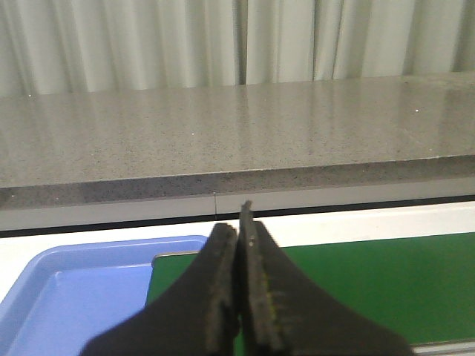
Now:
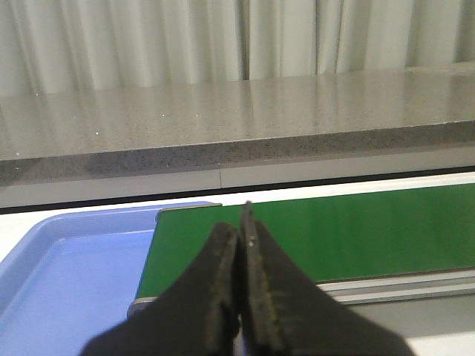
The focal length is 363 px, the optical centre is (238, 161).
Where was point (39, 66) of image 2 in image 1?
[32, 67]
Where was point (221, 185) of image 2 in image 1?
[216, 211]
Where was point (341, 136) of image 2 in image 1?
[335, 168]
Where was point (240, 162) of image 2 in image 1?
[235, 191]
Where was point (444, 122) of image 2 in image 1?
[438, 156]
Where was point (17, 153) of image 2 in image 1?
[12, 180]
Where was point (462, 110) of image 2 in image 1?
[455, 140]
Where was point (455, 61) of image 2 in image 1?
[452, 69]
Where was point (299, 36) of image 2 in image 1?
[297, 41]
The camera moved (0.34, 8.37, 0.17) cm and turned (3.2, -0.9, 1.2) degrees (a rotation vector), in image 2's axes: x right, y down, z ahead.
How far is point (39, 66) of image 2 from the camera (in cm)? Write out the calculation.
Same point in image 1: (32, 67)
Lens distortion: small
Without the rotation = (32, 67) rotated by (-3.2, 0.9, -1.2) degrees = (40, 93)
Parallax in y = 93 − 66 = 27 px
Pixels from centre = 93 − 161 = -68 px
Depth = (focal length × move down − pixels from centre × move ahead) ÷ parallax = (363 × 8.37 − (-68) × 0.17) ÷ 27 = (3038.31 − (-11.56)) ÷ 27 = 3049.87 ÷ 27 = 113.0 cm
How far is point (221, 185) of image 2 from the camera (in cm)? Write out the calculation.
Same point in image 1: (216, 211)
Lens distortion: small
Without the rotation = (216, 211) rotated by (-3.2, 0.9, -1.2) degrees = (223, 232)
Parallax in y = 232 − 185 = 47 px
Pixels from centre = 232 − 161 = 71 px
Depth = (focal length × move down − pixels from centre × move ahead) ÷ parallax = (363 × 8.37 − 71 × 0.17) ÷ 47 = (3038.31 − 12.07) ÷ 47 = 3026.24 ÷ 47 = 64.4 cm
